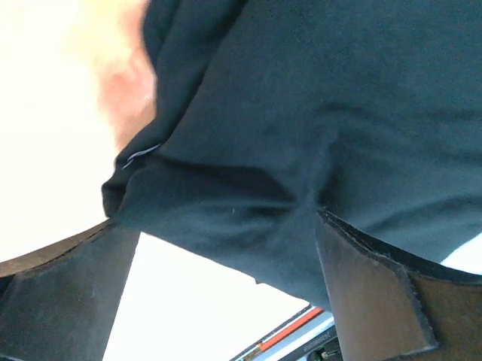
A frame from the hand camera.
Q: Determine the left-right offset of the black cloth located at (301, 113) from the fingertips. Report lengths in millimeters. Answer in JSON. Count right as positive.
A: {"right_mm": 35}
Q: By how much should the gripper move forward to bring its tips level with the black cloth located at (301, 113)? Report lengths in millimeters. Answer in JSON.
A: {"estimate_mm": 28}
